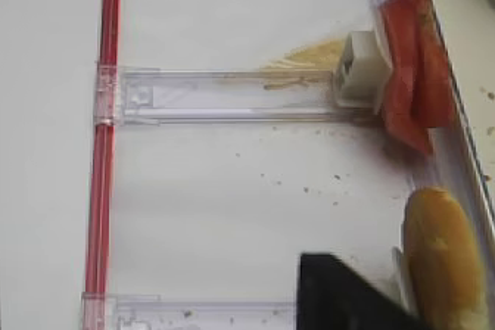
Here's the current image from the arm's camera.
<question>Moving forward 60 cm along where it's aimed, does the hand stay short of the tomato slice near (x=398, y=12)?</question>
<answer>Nope</answer>
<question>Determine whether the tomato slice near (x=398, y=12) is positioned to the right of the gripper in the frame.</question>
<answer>Yep</answer>
